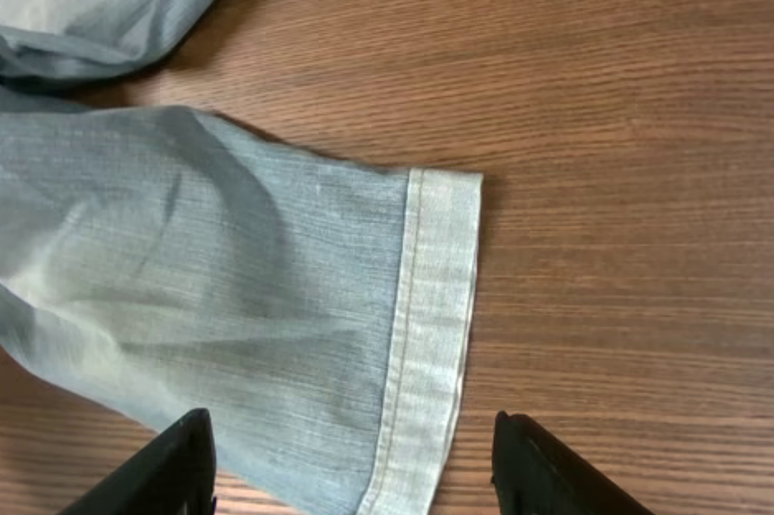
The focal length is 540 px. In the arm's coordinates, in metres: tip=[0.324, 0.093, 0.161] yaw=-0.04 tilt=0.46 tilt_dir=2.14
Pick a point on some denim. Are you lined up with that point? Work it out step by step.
Denim: pixel (193, 266)
Where the gripper would land: (463, 294)
Gap right in the picture ≈ -0.150 m
Gap up in the picture ≈ 0.008 m
Picture right, in the arm's axes = (cos(yaw), sin(yaw)) = (cos(-0.04), sin(-0.04)) = (0.999, -0.040)
Picture up, in the arm's axes = (-sin(yaw), cos(yaw)) = (0.040, 0.999)
Move = gap right × picture right + gap up × picture up = -0.150 × (0.999, -0.040) + 0.008 × (0.040, 0.999) = (-0.150, 0.014) m
Target = tip + move = (0.324, 0.093) + (-0.150, 0.014) = (0.174, 0.107) m
Length of the move = √((-0.150)² + 0.014²) = 0.151 m
Lined up (within 0.02 m)? 0.151 ≥ 0.02, so no
